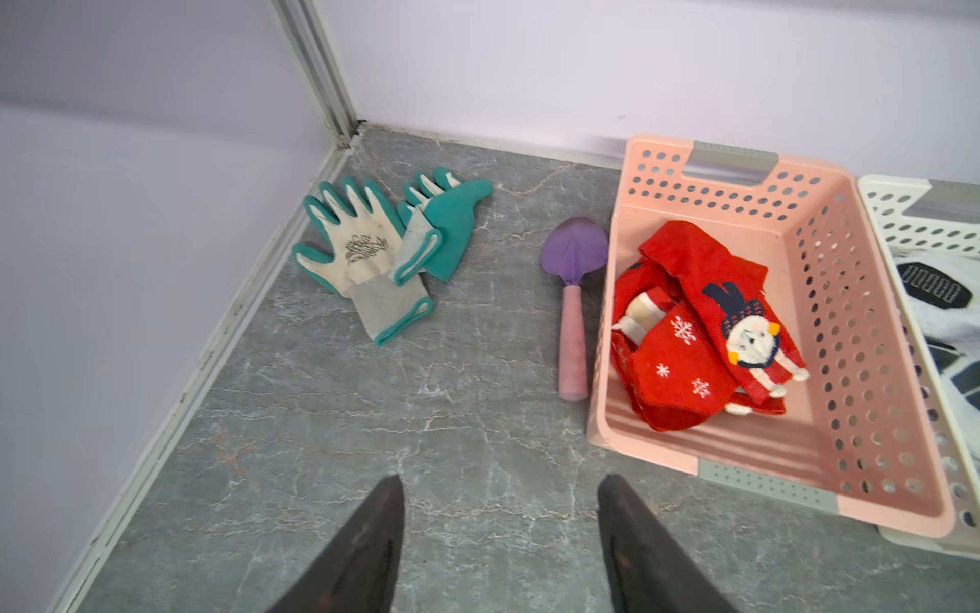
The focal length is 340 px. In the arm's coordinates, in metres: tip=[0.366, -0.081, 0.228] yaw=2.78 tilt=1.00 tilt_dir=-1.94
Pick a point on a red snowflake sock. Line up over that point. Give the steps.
Red snowflake sock: pixel (750, 337)
Going straight down, the gripper lands at: (494, 511)
Offset right in the image ≈ 0.233 m
Offset up in the image ≈ 0.127 m
Image right, in the arm's axes = (cos(yaw), sin(yaw)) = (cos(2.78), sin(2.78)) = (-0.935, 0.354)
Image up, in the arm's axes = (-sin(yaw), cos(yaw)) = (-0.354, -0.935)
Move = offset right · image right + offset up · image up = 0.233 · (-0.935, 0.354) + 0.127 · (-0.354, -0.935) = (-0.263, -0.036) m
Target = tip + move = (0.366, -0.081) + (-0.263, -0.036) = (0.103, -0.117) m
Length of the move = √((-0.263)² + (-0.036)²) = 0.265 m
Lined up before moving (within 0.02 m)? 0.265 ≥ 0.02, so no
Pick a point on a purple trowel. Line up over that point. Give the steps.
Purple trowel: pixel (577, 245)
Going straight down, the gripper lands at: (494, 511)
Offset right in the image ≈ 0.090 m
Offset up in the image ≈ 0.230 m
Image right, in the arm's axes = (cos(yaw), sin(yaw)) = (cos(2.78), sin(2.78)) = (-0.935, 0.354)
Image up, in the arm's axes = (-sin(yaw), cos(yaw)) = (-0.354, -0.935)
Move = offset right · image right + offset up · image up = 0.090 · (-0.935, 0.354) + 0.230 · (-0.354, -0.935) = (-0.166, -0.183) m
Target = tip + move = (0.366, -0.081) + (-0.166, -0.183) = (0.200, -0.264) m
Length of the move = √((-0.166)² + (-0.183)²) = 0.247 m
Lined up before moving (within 0.02 m)? 0.247 ≥ 0.02, so no
